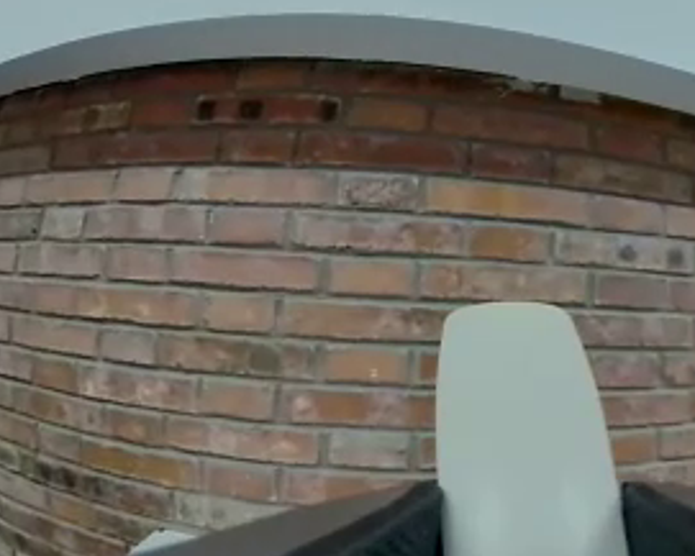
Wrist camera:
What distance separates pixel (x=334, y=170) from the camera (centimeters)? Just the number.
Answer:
56.2
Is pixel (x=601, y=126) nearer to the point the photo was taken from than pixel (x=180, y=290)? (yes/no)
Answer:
Yes
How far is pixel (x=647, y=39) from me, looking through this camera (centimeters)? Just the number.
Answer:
33.7
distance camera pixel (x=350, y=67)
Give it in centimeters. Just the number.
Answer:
57.2
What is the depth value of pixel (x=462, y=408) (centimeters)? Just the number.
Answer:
9.9
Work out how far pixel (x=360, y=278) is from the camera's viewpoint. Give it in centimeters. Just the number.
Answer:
54.1
